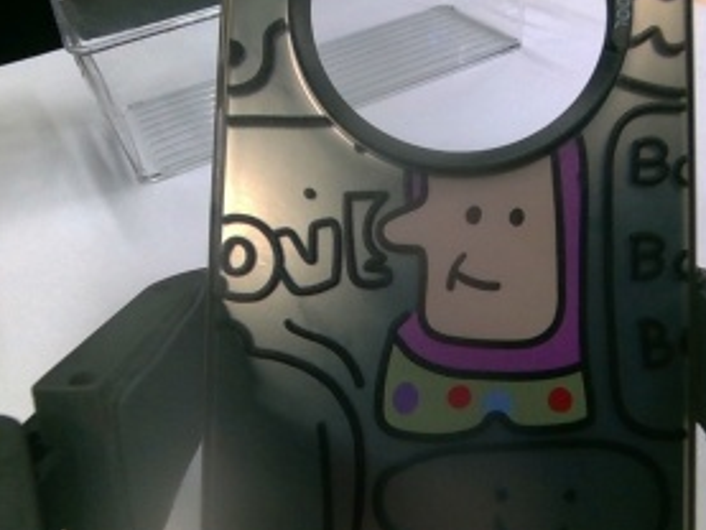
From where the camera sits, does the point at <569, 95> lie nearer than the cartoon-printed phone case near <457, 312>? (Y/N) N.
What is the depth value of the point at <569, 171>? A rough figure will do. About 7 centimetres.
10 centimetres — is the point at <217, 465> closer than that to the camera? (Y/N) Y.
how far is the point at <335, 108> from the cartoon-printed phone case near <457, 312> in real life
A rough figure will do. About 3 centimetres.
